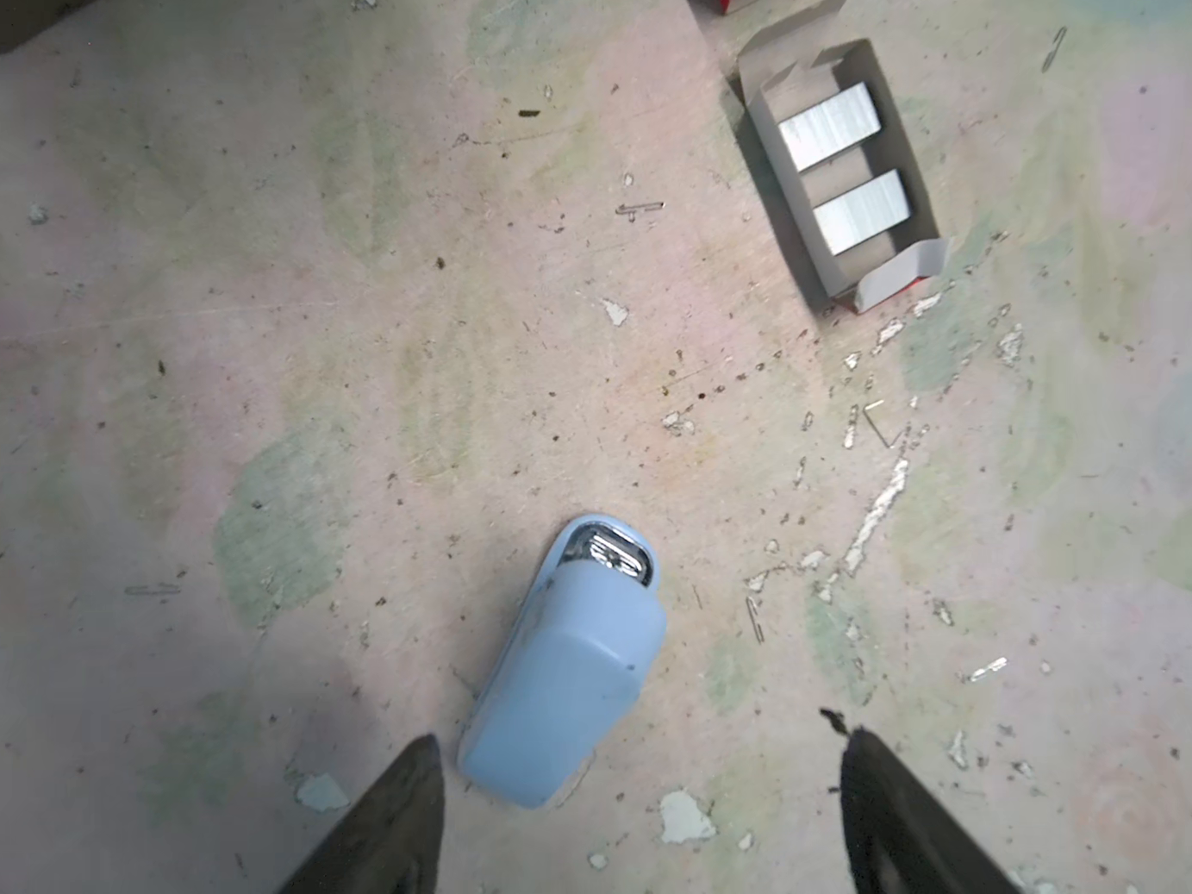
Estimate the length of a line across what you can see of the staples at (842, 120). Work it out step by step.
True span ≈ 2.4 cm
Edges: (788, 148), (873, 105)
Apparent span = √((873 − 788)² + (148 − 105)²) = 95 px
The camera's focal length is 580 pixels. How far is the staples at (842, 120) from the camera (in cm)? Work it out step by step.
Depth = focal length × true span ÷ apparent span = 580 × 2.4 ÷ 95 = 14.7 cm
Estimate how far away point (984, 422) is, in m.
0.16
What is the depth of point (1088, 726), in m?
0.17
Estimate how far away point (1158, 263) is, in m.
0.16
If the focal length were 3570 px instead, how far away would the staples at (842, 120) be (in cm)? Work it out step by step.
Depth = focal length × true span ÷ apparent span = 3570 × 2.4 ÷ 95 = 90.2 cm
